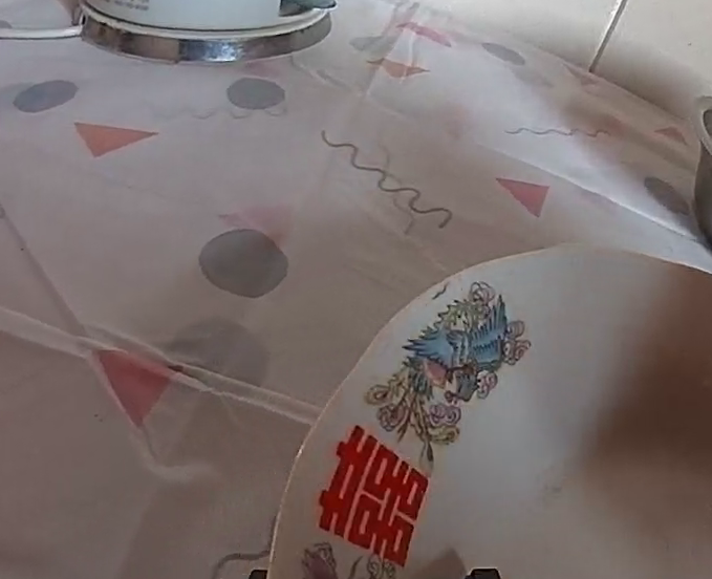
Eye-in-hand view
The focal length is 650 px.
Checking: how far is the white plate at [638, 470] from my camera right now? Reply in plain English.

In camera coordinates, the white plate at [638, 470] has a depth of 15.5 centimeters.

Checking: how far is point [620, 235] from my camera right now? Reply in plain English.

In camera coordinates, point [620, 235] has a depth of 29.1 centimeters.

Checking: how far is point [54, 178] from my camera right now? Reply in plain English.

In camera coordinates, point [54, 178] has a depth of 23.5 centimeters.

Checking: how far is point [611, 492] from my camera right now? Reply in plain English.

In camera coordinates, point [611, 492] has a depth of 15.0 centimeters.

Checking: how far is point [644, 163] from my camera right now? Reply in plain English.

In camera coordinates, point [644, 163] has a depth of 35.6 centimeters.

Checking: how far is point [590, 333] from my camera right now? Reply in plain English.

In camera coordinates, point [590, 333] has a depth of 15.6 centimeters.

whats closer to the camera point [261, 79] or point [107, 526]
Reply in plain English.

Of point [261, 79] and point [107, 526], the shallower in depth is point [107, 526].

